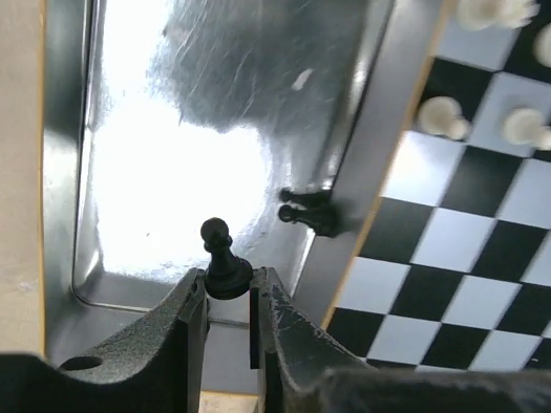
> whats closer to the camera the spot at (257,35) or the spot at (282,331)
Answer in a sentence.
That would be the spot at (282,331).
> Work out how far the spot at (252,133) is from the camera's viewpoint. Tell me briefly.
197 mm or so.
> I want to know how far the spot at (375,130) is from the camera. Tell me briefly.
Roughly 178 mm.
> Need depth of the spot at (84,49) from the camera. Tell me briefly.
175 mm.
